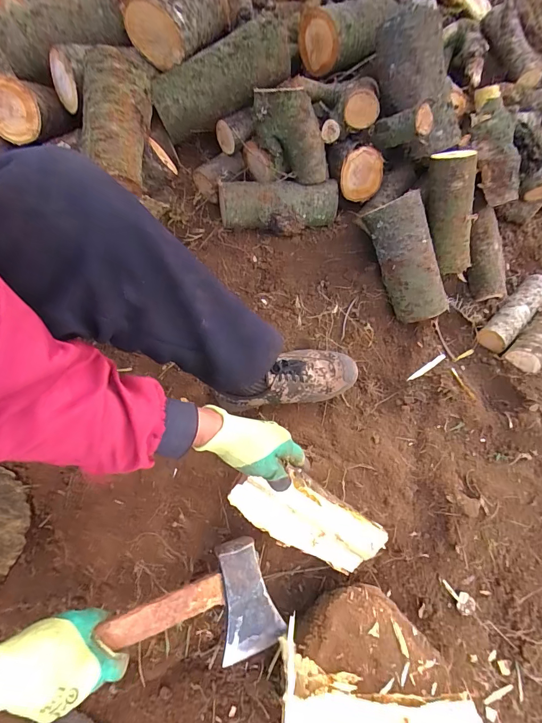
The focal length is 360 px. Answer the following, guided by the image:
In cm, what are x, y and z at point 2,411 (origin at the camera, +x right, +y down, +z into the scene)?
(-21.7, 4.1, 29.3)

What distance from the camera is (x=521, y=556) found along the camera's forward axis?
67.4 cm

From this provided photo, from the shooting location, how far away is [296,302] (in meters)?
0.784

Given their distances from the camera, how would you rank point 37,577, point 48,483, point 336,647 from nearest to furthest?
point 336,647, point 37,577, point 48,483

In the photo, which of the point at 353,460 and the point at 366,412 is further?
the point at 366,412

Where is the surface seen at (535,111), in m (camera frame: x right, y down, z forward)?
(0.713, -0.674, 0.975)

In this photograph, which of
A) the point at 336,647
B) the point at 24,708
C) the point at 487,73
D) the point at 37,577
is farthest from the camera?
the point at 487,73

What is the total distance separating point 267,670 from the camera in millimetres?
586

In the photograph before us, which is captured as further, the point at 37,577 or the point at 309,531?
the point at 37,577

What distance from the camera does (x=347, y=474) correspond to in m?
0.619

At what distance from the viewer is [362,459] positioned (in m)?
0.627

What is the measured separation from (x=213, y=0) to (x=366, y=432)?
941 millimetres

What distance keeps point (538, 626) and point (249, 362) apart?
684 millimetres

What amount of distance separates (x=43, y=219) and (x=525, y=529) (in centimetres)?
86.9

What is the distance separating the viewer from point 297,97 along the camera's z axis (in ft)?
2.253

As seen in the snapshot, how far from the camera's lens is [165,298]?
37.7cm

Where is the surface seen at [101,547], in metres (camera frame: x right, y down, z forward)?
(-0.268, 0.295, 0.574)

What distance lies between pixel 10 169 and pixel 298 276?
61.0cm

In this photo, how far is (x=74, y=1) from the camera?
0.715m

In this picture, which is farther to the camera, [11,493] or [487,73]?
[487,73]

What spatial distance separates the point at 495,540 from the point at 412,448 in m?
0.222

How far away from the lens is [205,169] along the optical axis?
2.670ft

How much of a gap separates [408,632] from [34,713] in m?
0.472
